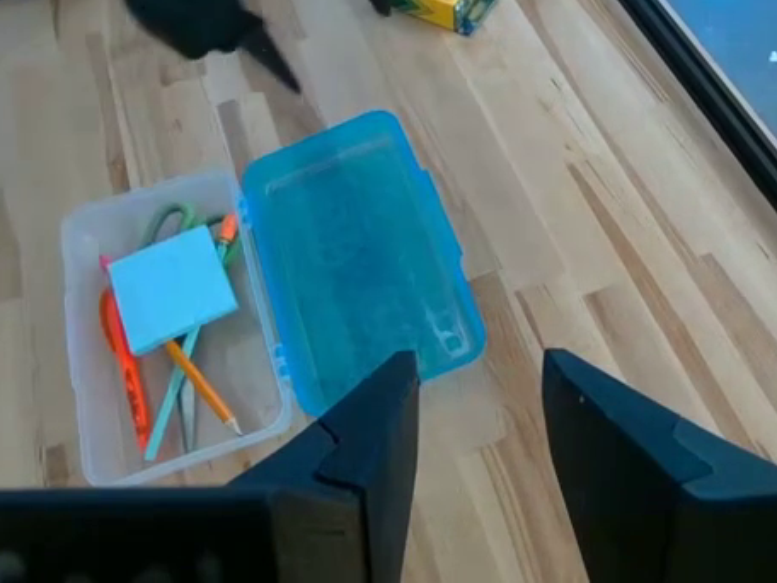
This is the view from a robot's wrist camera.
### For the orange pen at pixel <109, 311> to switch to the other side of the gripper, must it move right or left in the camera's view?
right

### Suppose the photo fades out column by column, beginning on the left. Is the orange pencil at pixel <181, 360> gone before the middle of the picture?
yes

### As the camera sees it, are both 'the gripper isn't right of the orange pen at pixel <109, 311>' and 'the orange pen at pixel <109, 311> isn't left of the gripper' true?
no

